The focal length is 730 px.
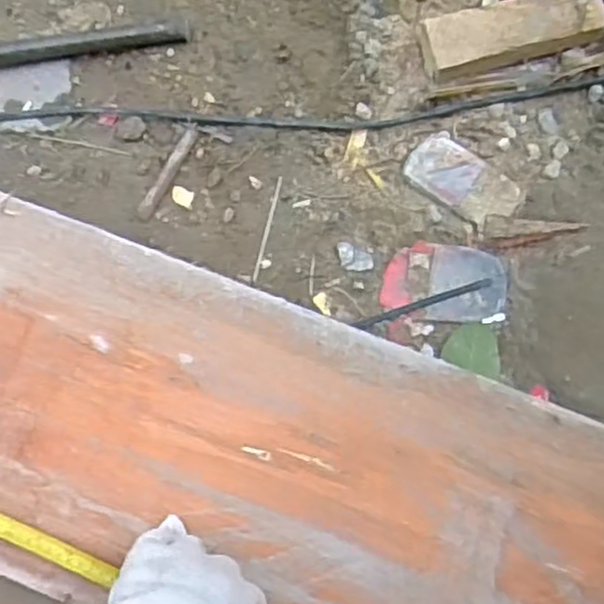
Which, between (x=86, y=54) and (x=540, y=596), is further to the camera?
(x=86, y=54)

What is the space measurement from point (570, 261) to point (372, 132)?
235mm

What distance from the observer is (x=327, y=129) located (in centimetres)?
75.2

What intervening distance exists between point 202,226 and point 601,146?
411 mm

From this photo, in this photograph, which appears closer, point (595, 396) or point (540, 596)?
point (540, 596)

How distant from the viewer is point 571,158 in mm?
747

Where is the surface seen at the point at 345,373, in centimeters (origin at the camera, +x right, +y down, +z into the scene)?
(3.9, 6.4, 64.6)

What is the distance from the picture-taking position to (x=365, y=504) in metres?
0.622

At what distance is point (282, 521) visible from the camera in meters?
0.619

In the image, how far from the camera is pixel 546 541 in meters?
0.609

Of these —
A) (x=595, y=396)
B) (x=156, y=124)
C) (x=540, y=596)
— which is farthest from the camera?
(x=156, y=124)

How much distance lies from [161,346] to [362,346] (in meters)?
0.180

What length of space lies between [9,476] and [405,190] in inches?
18.02

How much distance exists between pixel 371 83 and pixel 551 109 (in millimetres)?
190

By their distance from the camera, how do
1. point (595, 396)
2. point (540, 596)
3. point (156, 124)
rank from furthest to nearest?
point (156, 124)
point (595, 396)
point (540, 596)

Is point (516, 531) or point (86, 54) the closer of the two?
point (516, 531)

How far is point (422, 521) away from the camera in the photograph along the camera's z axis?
0.613 meters

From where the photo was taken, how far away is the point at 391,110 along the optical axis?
0.751m

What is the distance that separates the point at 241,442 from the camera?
63.6 cm

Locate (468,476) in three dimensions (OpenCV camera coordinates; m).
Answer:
(0.140, 0.148, 0.619)

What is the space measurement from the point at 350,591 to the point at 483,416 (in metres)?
0.184

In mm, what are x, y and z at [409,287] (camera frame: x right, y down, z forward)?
(105, -14, 716)

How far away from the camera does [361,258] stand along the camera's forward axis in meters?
0.724
